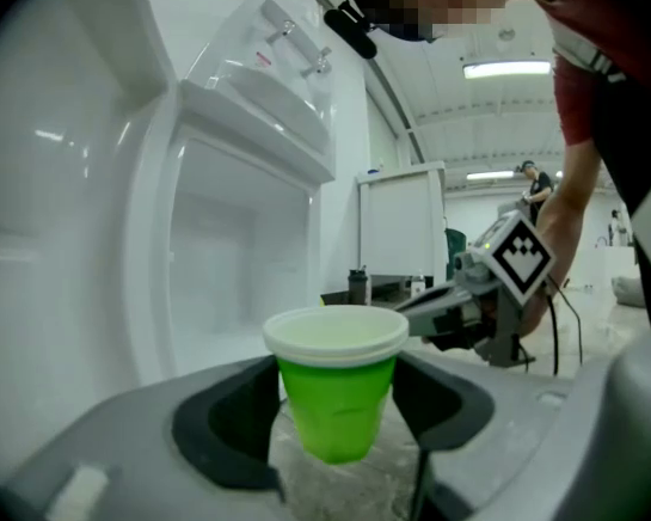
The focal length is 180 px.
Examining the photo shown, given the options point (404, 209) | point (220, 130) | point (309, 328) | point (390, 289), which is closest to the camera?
point (309, 328)

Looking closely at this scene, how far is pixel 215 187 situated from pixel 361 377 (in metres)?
0.369

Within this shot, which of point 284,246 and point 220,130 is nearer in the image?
point 220,130

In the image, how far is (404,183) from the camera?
0.949 metres

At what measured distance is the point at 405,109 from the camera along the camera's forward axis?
97.09 inches

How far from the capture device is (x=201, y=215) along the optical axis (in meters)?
0.317

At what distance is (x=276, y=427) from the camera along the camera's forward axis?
18.7 cm

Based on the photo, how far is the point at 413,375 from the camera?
8.1 centimetres

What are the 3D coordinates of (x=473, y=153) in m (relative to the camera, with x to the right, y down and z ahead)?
(3.720, -2.762, 3.378)

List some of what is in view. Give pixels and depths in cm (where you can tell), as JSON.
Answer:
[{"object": "cup", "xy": [337, 393], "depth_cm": 8.0}, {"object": "grey marble floor", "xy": [339, 507]}, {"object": "white fridge", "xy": [238, 238], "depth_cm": 38.9}]

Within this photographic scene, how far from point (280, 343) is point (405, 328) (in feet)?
0.230

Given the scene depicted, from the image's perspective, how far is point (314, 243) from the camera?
14.17 inches

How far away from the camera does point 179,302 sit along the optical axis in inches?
10.99

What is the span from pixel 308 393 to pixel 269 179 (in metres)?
0.311

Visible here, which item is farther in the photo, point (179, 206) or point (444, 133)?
point (444, 133)

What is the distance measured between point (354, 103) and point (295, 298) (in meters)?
1.655

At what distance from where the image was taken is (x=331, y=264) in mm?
901

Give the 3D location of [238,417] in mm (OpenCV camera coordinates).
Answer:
(-40, 71, 61)
